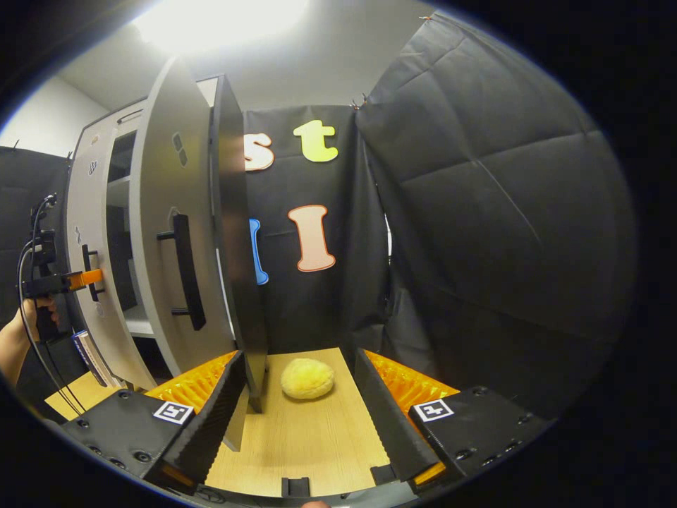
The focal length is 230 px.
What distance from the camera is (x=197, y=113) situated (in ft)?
0.927

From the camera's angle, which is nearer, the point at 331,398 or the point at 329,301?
the point at 331,398

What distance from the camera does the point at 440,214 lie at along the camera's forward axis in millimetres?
587

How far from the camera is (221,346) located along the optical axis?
0.338 meters

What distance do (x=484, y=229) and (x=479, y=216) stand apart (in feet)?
0.114

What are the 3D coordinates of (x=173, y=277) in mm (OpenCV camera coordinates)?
(-192, 31, 214)

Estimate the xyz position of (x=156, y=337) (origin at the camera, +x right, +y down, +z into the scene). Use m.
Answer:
(-0.189, 0.103, 0.168)

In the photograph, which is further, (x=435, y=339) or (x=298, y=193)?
(x=298, y=193)

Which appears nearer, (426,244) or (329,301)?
(426,244)

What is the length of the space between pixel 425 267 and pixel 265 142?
0.897 m

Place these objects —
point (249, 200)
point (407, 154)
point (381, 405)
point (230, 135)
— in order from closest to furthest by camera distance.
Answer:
point (381, 405), point (230, 135), point (407, 154), point (249, 200)

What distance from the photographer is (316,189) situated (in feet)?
3.134

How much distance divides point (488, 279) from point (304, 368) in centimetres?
56.3

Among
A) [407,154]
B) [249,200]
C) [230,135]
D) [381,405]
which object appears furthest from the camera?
[249,200]

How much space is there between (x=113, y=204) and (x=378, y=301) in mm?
1111

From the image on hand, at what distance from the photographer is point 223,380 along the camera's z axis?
9.0 cm

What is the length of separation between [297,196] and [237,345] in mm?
724

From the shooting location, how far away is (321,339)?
970 millimetres

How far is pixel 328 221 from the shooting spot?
0.968 meters

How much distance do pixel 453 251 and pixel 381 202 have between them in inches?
19.33

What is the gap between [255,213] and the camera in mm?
887

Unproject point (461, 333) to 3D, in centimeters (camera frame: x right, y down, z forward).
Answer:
(36.6, 25.0, 55.2)

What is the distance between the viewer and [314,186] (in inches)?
37.50
